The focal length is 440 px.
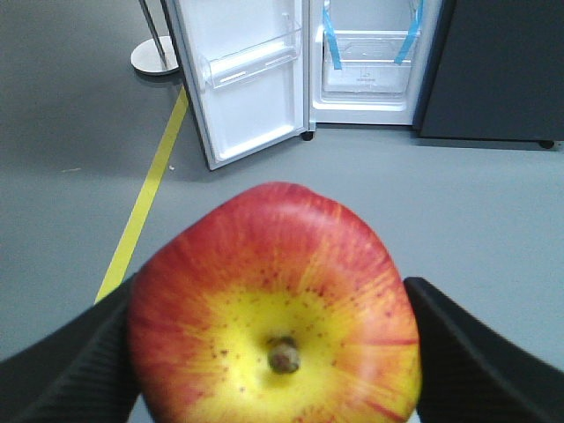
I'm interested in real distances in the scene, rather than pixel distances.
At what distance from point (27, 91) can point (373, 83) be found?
1448 millimetres

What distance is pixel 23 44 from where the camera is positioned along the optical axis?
83.32 inches

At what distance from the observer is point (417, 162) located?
1.476 m

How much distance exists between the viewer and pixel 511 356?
0.081 m

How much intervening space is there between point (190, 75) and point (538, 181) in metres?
1.123

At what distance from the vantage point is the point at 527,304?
3.758 feet

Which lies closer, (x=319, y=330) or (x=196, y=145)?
(x=319, y=330)

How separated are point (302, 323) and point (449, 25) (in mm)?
1277

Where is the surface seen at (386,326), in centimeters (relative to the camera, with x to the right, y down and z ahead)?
(2.3, 2.8, 9.5)

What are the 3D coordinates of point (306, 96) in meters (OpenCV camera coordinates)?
(0.083, -0.330, 1.410)

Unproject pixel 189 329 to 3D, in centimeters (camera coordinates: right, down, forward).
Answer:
(-1.9, 2.8, 9.2)

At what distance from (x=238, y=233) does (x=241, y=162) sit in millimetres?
1440

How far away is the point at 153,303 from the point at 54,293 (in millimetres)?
1333

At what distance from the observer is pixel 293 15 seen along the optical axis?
115.5 centimetres

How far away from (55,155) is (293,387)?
1740 mm

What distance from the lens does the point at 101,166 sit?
5.115 ft

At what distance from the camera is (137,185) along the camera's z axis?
4.879ft

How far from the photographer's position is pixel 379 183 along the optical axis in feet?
4.690

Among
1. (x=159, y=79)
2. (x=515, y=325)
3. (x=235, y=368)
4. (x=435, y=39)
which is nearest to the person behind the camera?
(x=235, y=368)

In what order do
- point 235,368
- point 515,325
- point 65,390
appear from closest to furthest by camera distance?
point 65,390, point 235,368, point 515,325

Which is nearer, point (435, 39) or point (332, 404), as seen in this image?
point (332, 404)

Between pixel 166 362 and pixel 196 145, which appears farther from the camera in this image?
pixel 196 145

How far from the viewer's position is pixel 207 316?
0.306 feet
